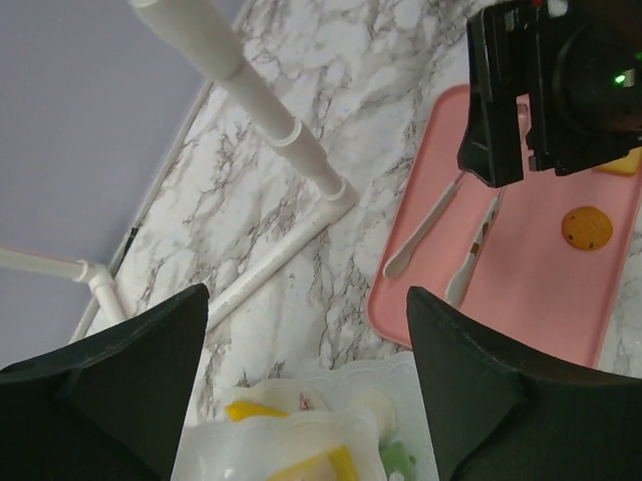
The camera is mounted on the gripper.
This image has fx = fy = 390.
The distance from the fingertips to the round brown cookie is 35.1 cm.
